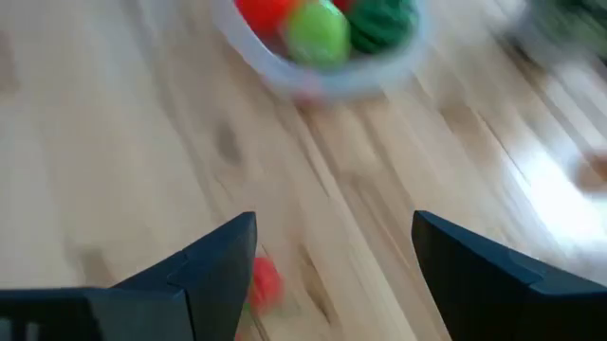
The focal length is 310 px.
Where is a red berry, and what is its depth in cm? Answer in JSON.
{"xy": [264, 282], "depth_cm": 19.7}
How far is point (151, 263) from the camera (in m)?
0.20
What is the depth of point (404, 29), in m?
0.28
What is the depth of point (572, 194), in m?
0.29
